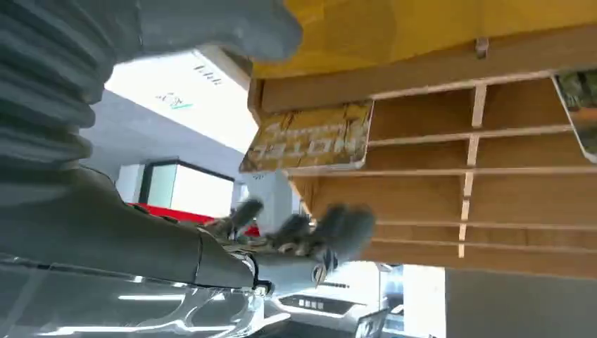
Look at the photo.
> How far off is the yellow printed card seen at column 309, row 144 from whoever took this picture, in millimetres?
130 mm
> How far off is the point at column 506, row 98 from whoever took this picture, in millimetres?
138 mm
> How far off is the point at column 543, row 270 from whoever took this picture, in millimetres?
211 mm
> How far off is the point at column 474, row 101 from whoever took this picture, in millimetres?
128 mm
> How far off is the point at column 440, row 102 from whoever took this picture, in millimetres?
151 mm
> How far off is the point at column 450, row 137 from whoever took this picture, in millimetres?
142 mm
